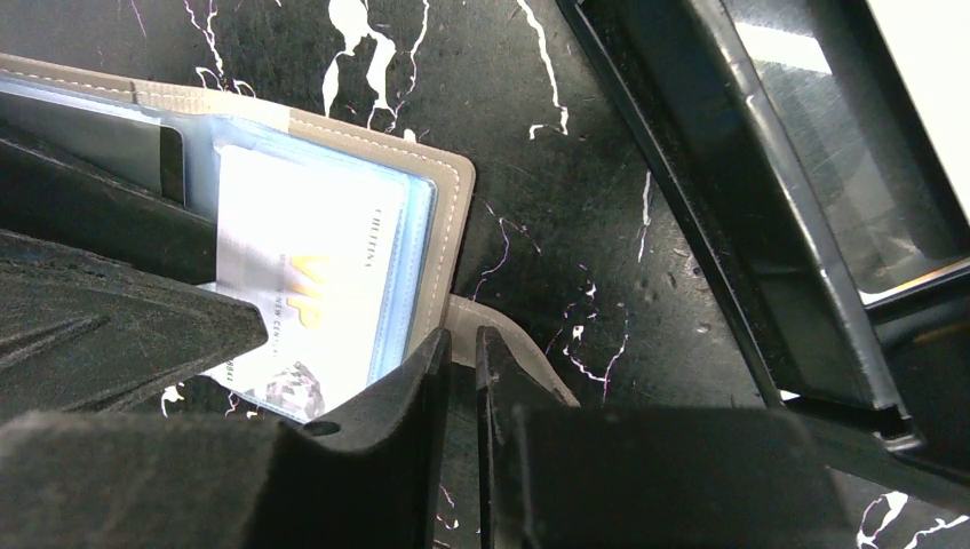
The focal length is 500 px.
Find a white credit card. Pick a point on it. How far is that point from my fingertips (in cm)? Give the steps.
Where the fingertips would meet: pixel (459, 338), depth ≈ 14.9 cm
White credit card: pixel (308, 217), depth ≈ 14.5 cm
Ahead = object depth - fingertip depth = 14.5 - 14.9 = -0.4 cm
Right of the fingertips ≈ -4.4 cm
Down from the fingertips ≈ -3.6 cm
Straight-line distance = √(ahead² + right² + down²) = √((-0.4)² + (-4.4)² + (-3.6)²) = 5.7 cm
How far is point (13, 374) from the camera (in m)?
0.101
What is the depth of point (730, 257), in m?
0.097
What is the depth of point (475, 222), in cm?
14.2
